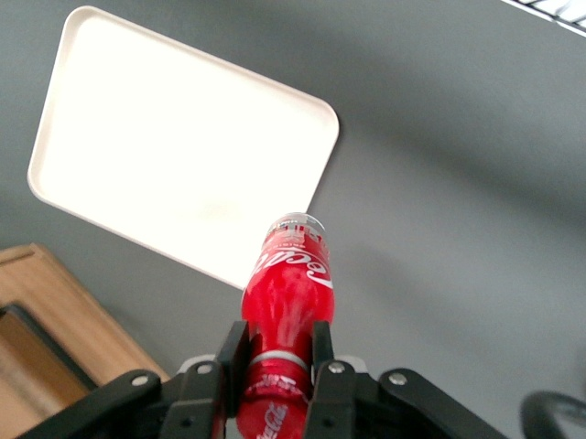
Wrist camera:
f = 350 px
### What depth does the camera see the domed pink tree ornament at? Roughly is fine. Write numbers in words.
Not in frame

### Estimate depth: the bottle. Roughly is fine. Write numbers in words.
Fifteen centimetres

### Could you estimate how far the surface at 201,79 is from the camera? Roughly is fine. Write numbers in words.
Forty-five centimetres

